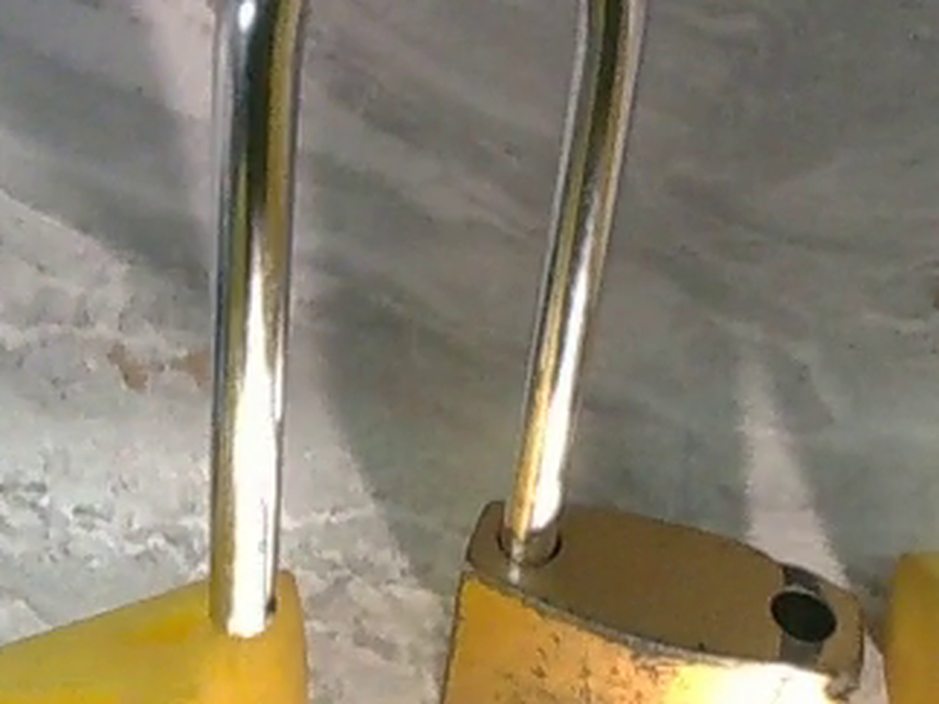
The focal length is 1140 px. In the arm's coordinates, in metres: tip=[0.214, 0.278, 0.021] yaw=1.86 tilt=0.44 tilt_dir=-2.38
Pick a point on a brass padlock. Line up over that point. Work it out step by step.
Brass padlock: pixel (641, 685)
Where the gripper would land: (600, 619)
Offset right in the picture ≈ 0.005 m
Offset up in the picture ≈ 0.000 m
Picture right, in the arm's axes = (cos(yaw), sin(yaw)) = (cos(1.86), sin(1.86)) = (-0.285, 0.958)
Picture up, in the arm's axes = (-sin(yaw), cos(yaw)) = (-0.958, -0.285)
Move = offset right · picture right + offset up · picture up = 0.005 · (-0.285, 0.958) + 0.000 · (-0.958, -0.285) = (-0.001, 0.005) m
Goal = tip + move = (0.214, 0.278) + (-0.001, 0.005) = (0.213, 0.283) m
Length of the move = √((-0.001)² + 0.005²) = 0.005 m
Lined up to begin with (within 0.02 m)? 0.005 < 0.02, so yes
